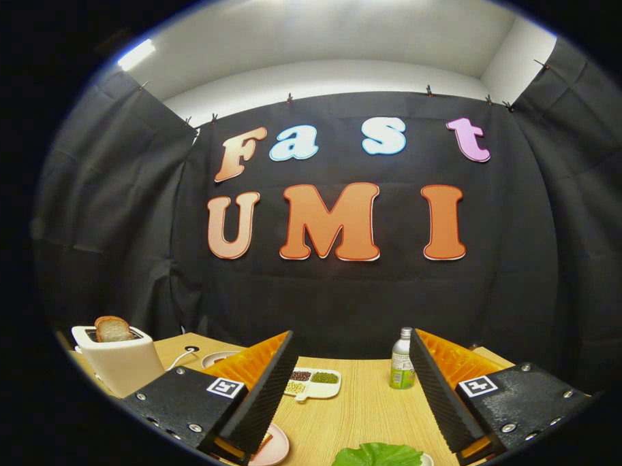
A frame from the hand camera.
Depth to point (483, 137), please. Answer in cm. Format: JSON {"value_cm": 70.2}
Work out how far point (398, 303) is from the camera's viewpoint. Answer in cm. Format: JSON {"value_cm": 69.9}
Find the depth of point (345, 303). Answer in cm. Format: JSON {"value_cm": 76.1}
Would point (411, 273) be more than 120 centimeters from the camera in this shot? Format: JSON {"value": false}
